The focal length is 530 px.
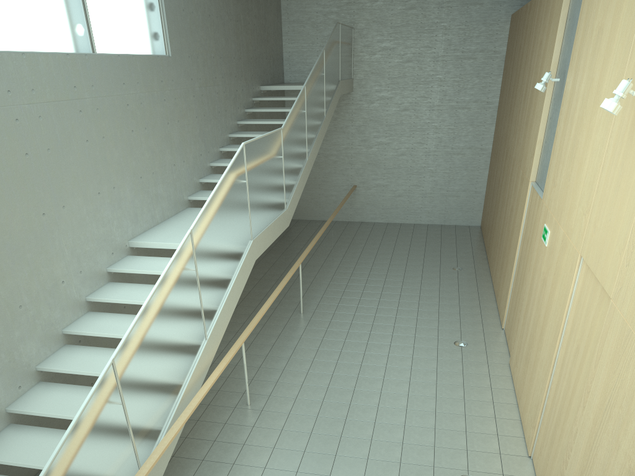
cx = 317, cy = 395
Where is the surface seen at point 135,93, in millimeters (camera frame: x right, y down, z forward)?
(-2131, -3535, 6169)

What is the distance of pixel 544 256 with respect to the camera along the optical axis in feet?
17.6

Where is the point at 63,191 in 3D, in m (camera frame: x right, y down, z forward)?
(-2.47, -1.98, 5.13)

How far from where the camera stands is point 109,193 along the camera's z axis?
586 cm

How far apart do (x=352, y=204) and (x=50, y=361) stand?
9636 millimetres

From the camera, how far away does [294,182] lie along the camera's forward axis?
25.0ft

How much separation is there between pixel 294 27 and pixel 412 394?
9462mm

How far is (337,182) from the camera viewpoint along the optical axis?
12.7m

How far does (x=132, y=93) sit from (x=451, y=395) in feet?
16.8

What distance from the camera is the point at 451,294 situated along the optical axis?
8.91 meters

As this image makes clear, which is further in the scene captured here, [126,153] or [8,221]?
[126,153]

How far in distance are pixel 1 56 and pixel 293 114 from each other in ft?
12.6

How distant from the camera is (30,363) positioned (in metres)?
4.91

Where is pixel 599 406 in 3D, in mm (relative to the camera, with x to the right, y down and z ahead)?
(1804, 72, 3371)

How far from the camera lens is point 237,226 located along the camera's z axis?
552cm

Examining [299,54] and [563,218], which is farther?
[299,54]

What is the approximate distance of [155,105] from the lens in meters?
6.63

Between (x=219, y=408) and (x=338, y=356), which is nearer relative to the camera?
(x=219, y=408)

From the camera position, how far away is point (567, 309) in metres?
4.38

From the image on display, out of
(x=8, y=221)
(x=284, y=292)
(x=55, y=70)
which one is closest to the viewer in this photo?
(x=8, y=221)

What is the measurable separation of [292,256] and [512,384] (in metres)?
5.92

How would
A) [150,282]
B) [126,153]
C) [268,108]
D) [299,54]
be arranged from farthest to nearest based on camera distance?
1. [299,54]
2. [268,108]
3. [150,282]
4. [126,153]

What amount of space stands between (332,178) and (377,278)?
175 inches
